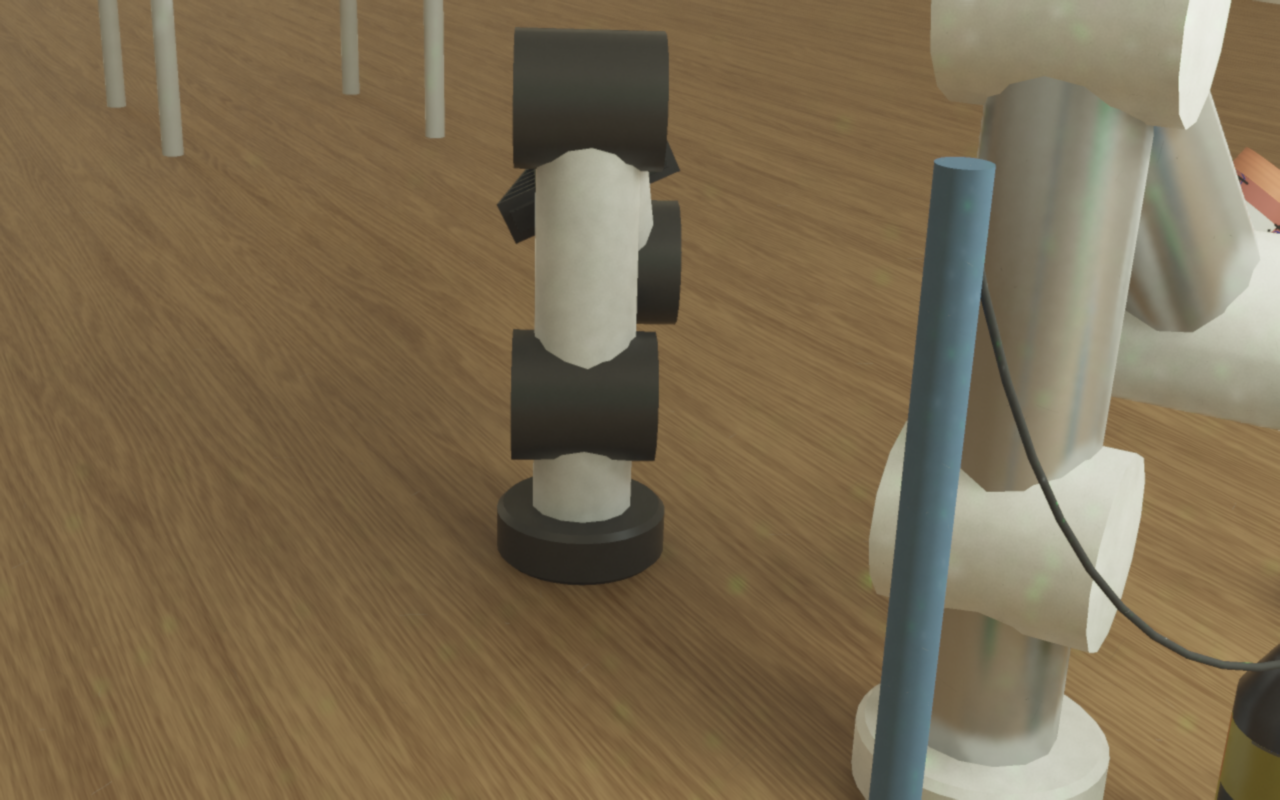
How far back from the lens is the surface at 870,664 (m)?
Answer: It's roughly 0.90 meters from the lens.
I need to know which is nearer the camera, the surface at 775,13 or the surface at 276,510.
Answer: The surface at 276,510 is closer to the camera.
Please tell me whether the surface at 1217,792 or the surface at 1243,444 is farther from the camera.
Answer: The surface at 1243,444 is deeper.
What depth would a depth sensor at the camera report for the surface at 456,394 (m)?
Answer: The camera is 1.28 meters from the surface at 456,394.
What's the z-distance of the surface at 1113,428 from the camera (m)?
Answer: Its depth is about 1.26 meters.
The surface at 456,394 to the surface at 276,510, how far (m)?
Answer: They're about 0.25 meters apart.
